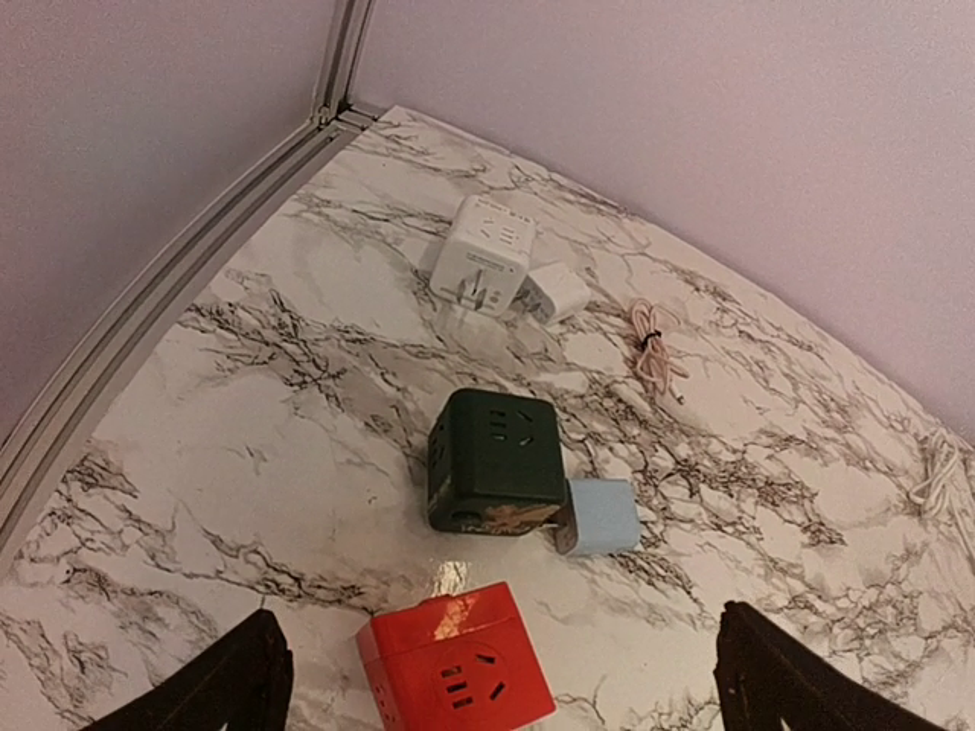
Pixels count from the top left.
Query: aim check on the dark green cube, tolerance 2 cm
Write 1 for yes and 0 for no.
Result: 0
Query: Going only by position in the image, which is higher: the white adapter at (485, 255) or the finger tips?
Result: The white adapter at (485, 255).
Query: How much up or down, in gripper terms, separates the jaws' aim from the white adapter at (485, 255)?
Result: Up by 2.3 cm.
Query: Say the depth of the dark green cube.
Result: About 22.9 cm.
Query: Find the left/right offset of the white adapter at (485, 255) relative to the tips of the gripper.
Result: Left by 0.9 cm.
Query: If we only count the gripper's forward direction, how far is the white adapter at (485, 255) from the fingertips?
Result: About 26.3 cm.
